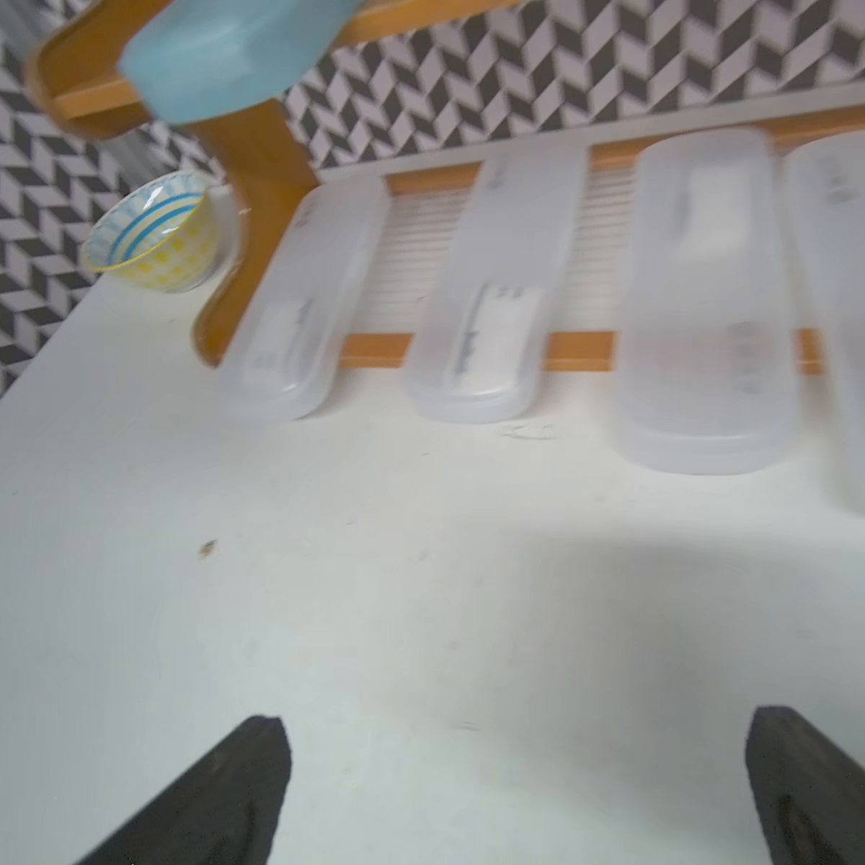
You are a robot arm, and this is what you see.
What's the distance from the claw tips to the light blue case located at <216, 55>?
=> Approx. 8 in
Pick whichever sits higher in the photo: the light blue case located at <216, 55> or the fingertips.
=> The light blue case located at <216, 55>
